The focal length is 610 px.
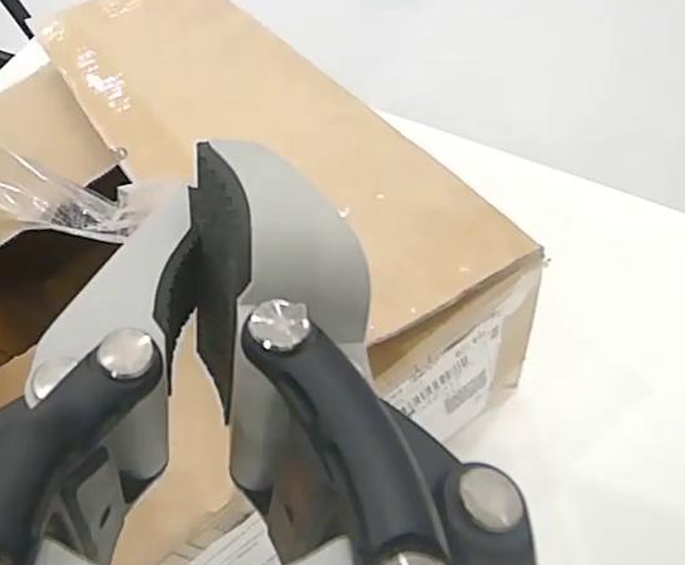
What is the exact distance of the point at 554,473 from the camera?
375 mm

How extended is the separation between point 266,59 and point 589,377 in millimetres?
255

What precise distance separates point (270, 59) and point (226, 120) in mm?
53

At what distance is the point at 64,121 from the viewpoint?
34.7 centimetres

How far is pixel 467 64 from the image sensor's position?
1275 millimetres

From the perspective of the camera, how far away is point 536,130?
3.850 feet

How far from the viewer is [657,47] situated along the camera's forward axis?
1.20 metres

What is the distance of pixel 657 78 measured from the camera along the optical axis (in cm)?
117.3

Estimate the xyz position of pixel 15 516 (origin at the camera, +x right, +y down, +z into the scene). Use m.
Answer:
(-0.036, 0.026, 0.067)

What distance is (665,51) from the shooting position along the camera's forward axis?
119.5 centimetres

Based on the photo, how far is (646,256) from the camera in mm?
415

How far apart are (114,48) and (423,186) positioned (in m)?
0.21

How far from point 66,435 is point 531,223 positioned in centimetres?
39.8

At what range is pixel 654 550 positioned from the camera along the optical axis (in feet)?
1.16

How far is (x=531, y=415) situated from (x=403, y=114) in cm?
95.2

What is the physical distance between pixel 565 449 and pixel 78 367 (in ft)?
1.12

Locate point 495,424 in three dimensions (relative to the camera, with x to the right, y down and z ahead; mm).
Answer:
(80, 82, 389)

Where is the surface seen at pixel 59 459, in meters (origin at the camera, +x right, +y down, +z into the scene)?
(-0.035, 0.023, 0.074)
